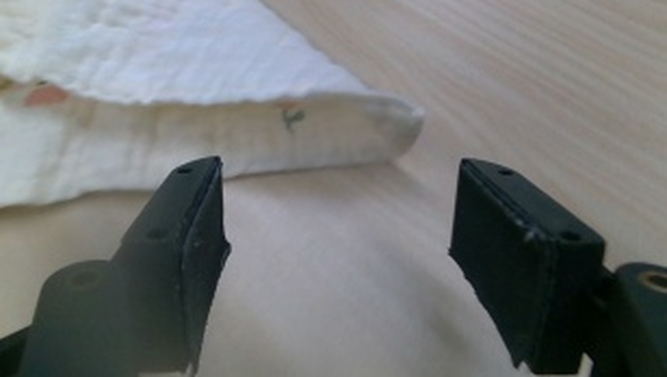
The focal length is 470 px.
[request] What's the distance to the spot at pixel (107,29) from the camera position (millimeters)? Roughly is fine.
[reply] 162
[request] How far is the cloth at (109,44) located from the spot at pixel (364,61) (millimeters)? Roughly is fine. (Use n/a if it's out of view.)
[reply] 94
